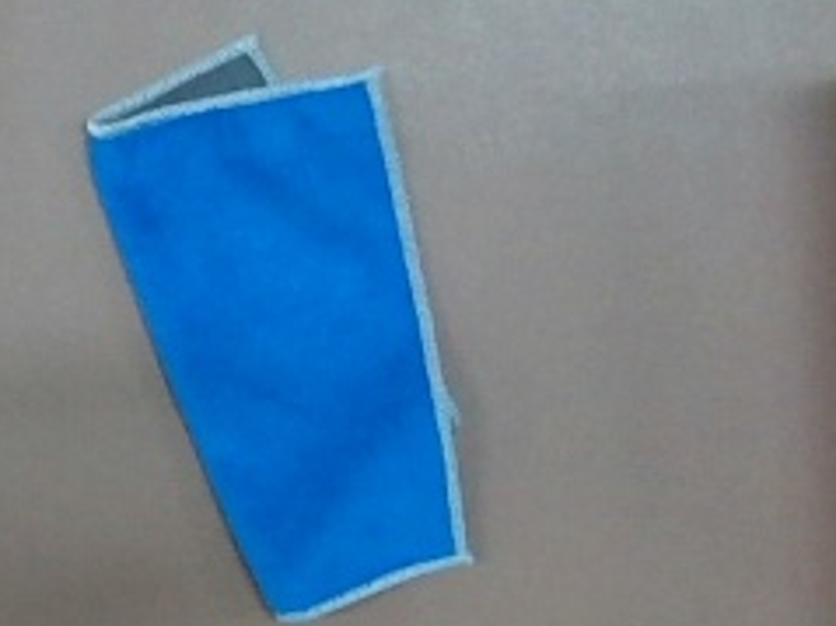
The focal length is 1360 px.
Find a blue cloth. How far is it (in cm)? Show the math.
Position in the image: (253, 194)
Endpoints: (213, 56), (390, 586)
Apparent size = √((390 − 213)² + (586 − 56)²) = 559 px
Physical size ≈ 25.7 cm
Distance = focal length × physical size ÷ apparent size = 1360 × 25.7 ÷ 559 = 62.5 cm
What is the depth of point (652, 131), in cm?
60.5
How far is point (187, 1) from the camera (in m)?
0.60
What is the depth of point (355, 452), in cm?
63.1
